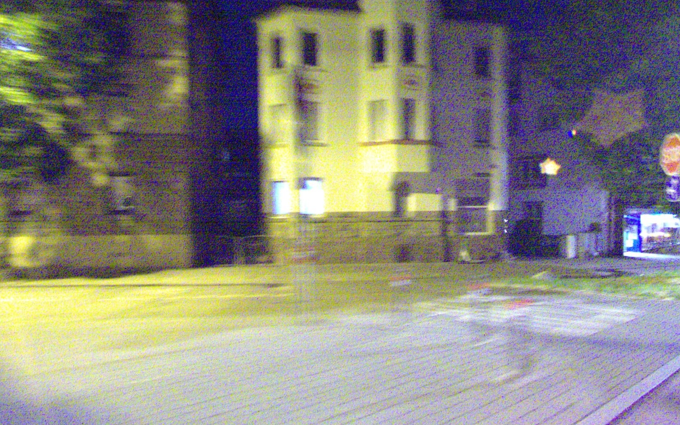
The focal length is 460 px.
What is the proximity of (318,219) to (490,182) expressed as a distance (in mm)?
8101

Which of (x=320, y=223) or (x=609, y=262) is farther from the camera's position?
(x=609, y=262)

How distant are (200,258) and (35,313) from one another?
34.4 ft

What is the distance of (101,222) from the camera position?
59.6 feet

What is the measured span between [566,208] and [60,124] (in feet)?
84.7

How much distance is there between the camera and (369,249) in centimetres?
1928

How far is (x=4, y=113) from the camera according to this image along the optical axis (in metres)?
12.9

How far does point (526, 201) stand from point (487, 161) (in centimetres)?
1004

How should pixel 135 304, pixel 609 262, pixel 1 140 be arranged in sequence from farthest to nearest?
1. pixel 609 262
2. pixel 1 140
3. pixel 135 304

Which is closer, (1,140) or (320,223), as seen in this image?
(1,140)

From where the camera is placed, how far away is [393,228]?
1959 centimetres

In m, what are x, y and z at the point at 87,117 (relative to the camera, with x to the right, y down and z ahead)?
(-10.00, -3.64, 18.12)

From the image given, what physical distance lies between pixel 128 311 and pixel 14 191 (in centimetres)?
1316

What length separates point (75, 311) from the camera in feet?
30.0

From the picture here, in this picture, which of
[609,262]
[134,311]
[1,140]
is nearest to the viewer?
[134,311]

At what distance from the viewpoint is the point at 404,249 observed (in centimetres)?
1966

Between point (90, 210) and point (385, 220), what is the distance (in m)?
12.0

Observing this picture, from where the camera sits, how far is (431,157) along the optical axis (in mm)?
19020

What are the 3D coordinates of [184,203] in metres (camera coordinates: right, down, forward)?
(-6.31, -0.34, 18.45)

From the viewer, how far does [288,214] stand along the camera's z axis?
1903cm

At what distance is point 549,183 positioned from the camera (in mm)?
28018

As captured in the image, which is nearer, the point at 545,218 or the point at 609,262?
the point at 609,262

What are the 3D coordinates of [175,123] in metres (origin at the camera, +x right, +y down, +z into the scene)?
(-6.61, -3.45, 18.42)
